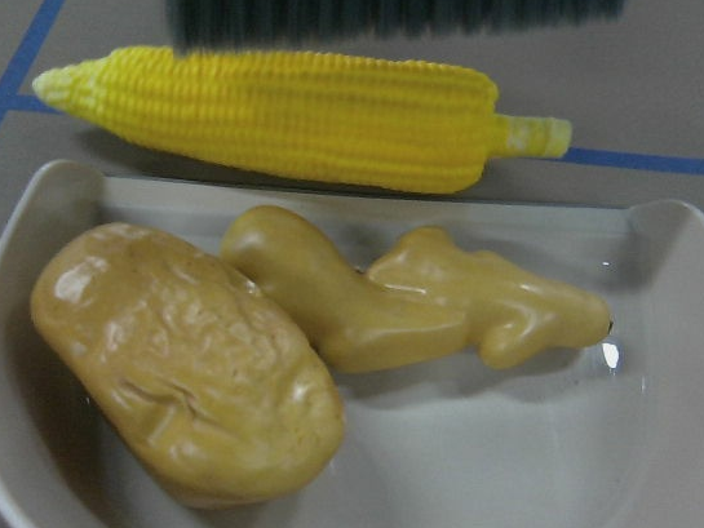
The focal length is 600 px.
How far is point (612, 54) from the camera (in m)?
0.32
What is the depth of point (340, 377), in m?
0.21
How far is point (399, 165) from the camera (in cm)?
22.4
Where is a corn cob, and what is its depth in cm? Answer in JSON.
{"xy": [408, 125], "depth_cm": 21.7}
